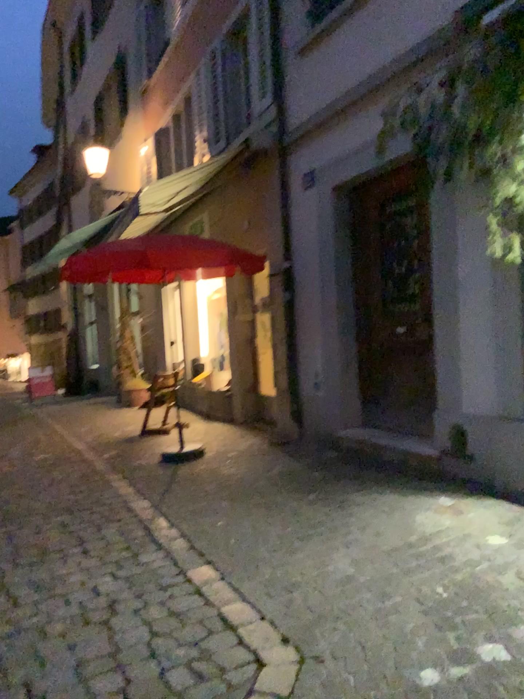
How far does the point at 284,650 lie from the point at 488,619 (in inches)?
32.4

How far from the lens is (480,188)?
3697mm

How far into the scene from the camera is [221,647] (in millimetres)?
2291

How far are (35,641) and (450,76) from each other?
368 cm

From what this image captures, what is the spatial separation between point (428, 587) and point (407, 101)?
3124 mm

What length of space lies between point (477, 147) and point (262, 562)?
2690 millimetres

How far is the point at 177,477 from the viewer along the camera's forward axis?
15.4 ft

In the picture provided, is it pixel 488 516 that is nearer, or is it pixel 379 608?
pixel 379 608

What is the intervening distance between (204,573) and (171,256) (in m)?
2.71

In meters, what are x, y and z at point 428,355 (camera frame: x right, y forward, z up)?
(1.33, 4.59, -0.10)

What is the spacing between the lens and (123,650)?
231 cm

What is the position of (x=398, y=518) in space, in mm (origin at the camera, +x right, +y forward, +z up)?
(802, 3379, -1031)

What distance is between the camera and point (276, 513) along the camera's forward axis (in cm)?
369

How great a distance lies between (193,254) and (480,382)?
2.47 metres

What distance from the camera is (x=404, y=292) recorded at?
4777 mm

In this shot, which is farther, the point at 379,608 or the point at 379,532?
the point at 379,532

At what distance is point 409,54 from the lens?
4258 millimetres

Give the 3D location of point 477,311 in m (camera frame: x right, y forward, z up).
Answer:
(1.42, 3.80, 0.20)

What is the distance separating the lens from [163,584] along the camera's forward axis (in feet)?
9.45

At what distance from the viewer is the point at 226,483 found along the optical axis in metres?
4.43
